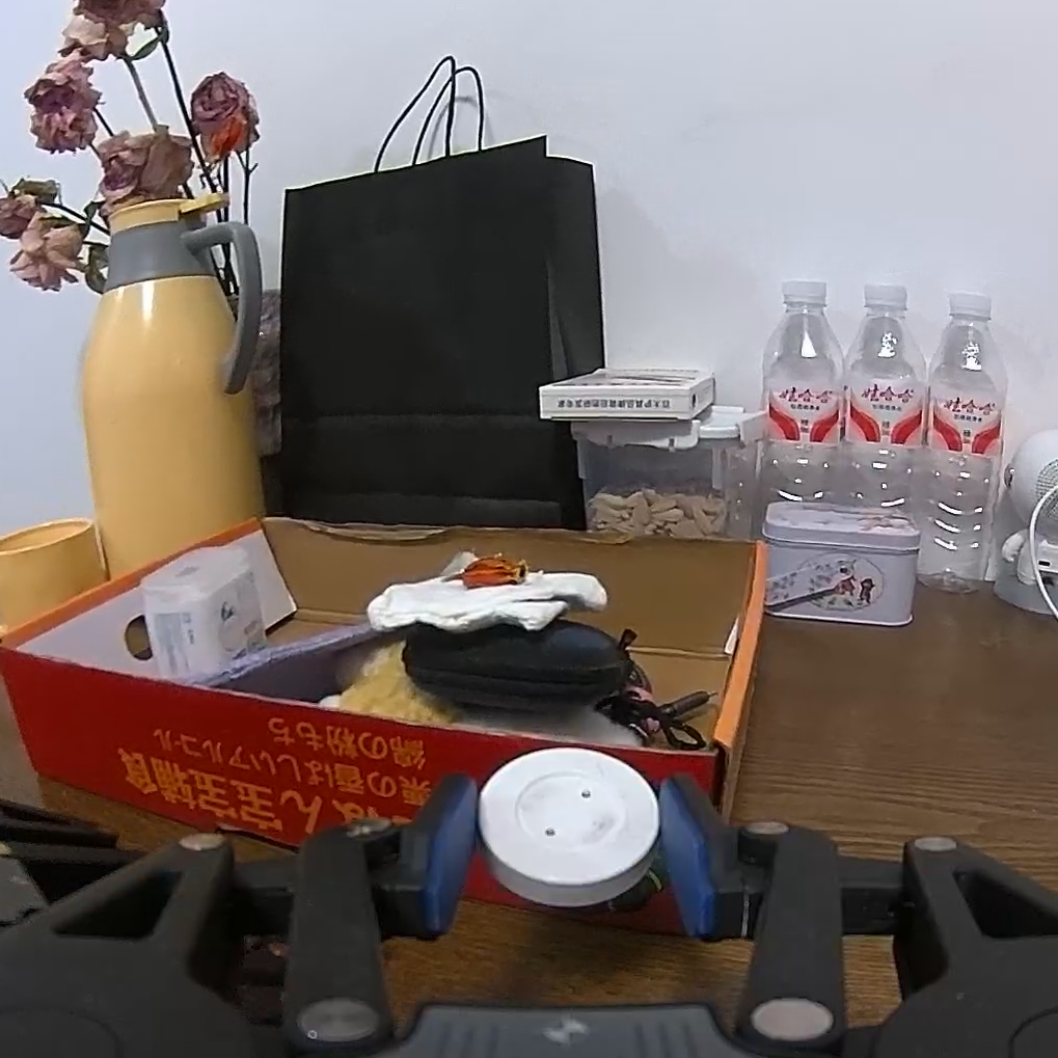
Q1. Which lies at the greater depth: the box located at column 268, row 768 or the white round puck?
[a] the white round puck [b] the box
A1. [b]

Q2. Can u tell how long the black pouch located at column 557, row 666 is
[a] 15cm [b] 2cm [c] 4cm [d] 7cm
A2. [d]

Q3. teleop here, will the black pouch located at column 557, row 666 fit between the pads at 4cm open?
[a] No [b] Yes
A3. [b]

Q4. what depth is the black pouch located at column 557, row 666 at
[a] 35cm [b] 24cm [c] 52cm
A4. [b]

